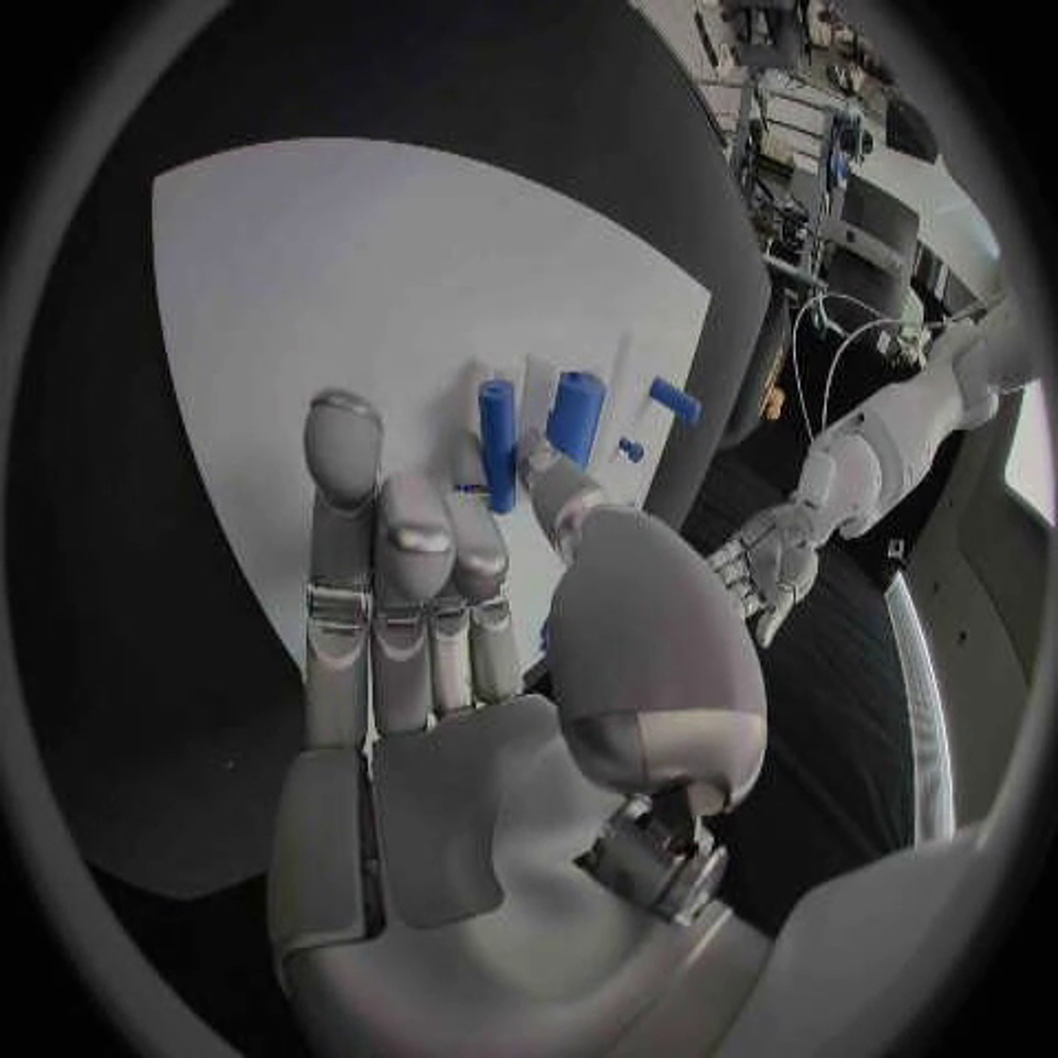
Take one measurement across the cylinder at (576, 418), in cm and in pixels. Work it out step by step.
Real span: about 2.5 cm
Opposite edges: (549, 411), (598, 424)
Apparent span = sqrt((598 - 549)^2 + (424 - 411)^2) = 51 px
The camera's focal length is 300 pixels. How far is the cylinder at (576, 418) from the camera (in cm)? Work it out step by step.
Depth = focal length * real span / apparent span = 300 * 2.5 / 51 = 14.7 cm
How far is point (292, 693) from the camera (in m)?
0.134
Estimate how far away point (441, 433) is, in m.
0.129
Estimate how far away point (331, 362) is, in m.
0.083
